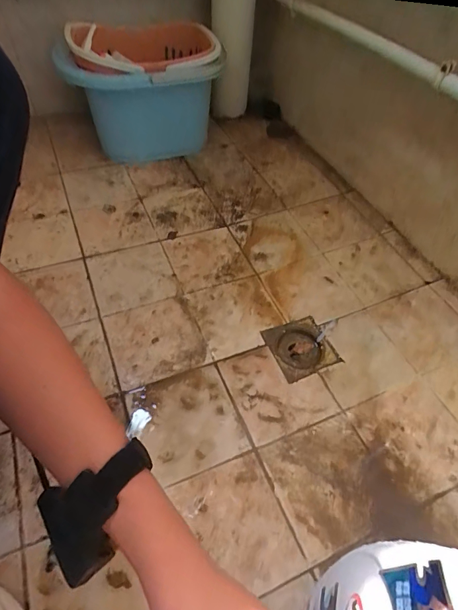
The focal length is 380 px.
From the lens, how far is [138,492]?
0.26m

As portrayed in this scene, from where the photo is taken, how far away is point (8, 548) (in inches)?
17.18

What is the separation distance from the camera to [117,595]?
419 millimetres

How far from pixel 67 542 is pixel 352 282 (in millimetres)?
614

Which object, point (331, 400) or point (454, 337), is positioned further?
point (454, 337)

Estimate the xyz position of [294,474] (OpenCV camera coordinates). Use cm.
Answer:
(8.9, 22.8, 50.7)

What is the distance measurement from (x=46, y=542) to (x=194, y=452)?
0.652 feet

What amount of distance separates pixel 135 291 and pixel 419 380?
50.1cm

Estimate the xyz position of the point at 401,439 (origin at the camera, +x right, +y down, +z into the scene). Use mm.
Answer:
(250, 195, 544)

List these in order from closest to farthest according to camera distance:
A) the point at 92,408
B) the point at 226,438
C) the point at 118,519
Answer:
the point at 118,519 → the point at 92,408 → the point at 226,438

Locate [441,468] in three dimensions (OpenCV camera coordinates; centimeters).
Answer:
(29.4, 22.5, 51.9)

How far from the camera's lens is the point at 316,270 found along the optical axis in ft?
2.43

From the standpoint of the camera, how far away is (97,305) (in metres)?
0.65

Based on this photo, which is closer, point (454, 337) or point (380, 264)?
point (454, 337)

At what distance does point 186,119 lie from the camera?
78.9 cm

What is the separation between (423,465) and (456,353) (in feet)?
0.68

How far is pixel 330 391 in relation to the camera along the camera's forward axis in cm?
59.0

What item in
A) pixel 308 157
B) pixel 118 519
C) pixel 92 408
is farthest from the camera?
pixel 308 157

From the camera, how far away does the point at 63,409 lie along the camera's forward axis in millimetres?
272

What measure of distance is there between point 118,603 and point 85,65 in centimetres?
92.0

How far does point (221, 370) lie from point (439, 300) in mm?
439

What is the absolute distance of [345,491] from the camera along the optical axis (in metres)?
0.49
